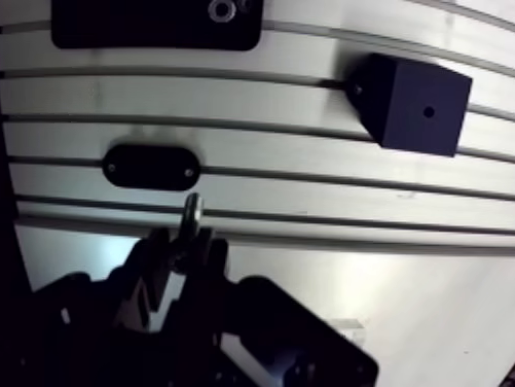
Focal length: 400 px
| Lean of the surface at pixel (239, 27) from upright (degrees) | 81 |
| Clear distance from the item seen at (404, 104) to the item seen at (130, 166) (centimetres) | 15.9 |
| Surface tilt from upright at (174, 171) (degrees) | 72 |
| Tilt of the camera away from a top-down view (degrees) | 25 |
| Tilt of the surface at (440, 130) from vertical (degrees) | 88 |
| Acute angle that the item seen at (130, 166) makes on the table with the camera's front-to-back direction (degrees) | 84 |
